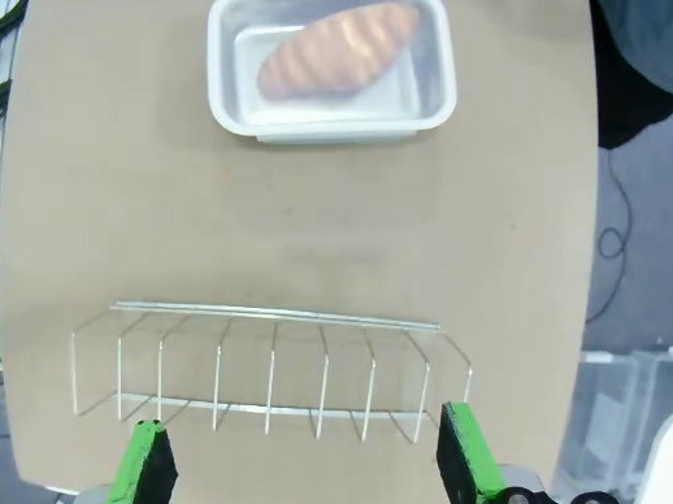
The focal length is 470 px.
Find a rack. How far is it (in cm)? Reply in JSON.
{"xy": [320, 365], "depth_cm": 42.7}
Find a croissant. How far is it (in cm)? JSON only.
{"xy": [339, 53], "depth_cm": 34.5}
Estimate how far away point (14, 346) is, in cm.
41.7
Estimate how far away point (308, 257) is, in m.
0.414
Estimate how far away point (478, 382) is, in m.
0.432
